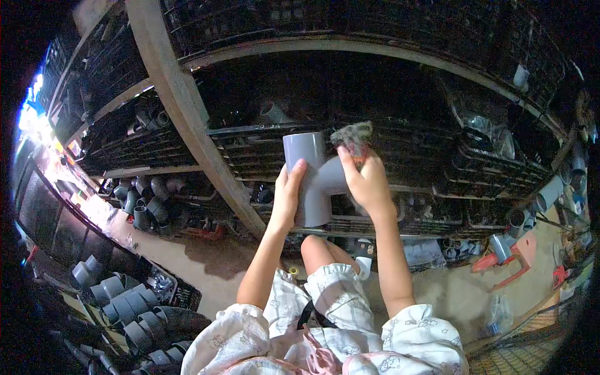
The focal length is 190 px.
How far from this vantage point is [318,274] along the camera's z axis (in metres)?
0.506

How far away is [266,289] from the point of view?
1.031 ft

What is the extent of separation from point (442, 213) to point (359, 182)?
2.164 feet

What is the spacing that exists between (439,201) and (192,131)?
91.2 centimetres

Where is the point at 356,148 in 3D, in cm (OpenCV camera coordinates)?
(6.5, -5.4, 25.7)

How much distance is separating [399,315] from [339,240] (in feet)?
2.327

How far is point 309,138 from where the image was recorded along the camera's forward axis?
287 mm

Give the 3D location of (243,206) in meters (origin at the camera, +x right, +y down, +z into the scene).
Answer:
(-0.257, 0.072, 0.718)

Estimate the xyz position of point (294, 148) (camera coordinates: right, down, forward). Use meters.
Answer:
(-0.023, -0.059, 0.289)

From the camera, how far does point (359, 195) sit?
10.41 inches

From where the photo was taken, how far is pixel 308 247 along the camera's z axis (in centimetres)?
60.2

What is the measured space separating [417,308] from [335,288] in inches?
10.69

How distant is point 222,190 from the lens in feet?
2.175

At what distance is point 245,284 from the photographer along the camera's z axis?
0.296m

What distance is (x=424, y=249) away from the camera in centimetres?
80.8

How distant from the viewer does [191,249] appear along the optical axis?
110.9 centimetres
